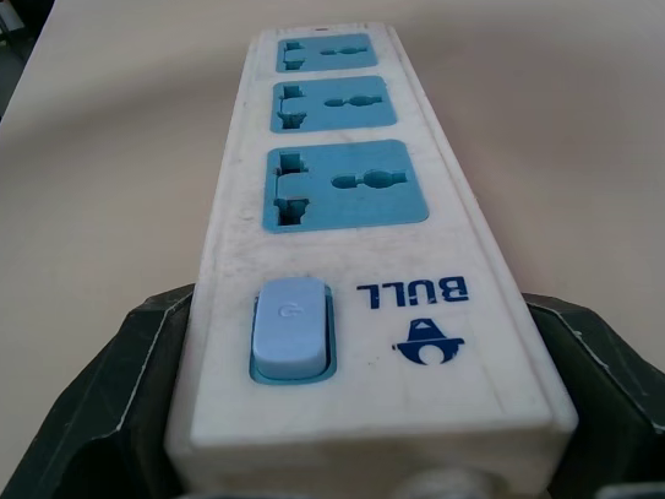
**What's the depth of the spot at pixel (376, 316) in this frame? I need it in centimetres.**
7.4 centimetres

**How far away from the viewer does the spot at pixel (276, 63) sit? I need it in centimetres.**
15.5 centimetres

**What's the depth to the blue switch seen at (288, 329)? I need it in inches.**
2.7 inches

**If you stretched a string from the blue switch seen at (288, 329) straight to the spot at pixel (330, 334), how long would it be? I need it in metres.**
0.007 metres

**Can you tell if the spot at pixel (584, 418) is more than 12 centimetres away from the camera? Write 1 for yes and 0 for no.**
0

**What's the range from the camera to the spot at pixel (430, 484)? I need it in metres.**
0.065 metres

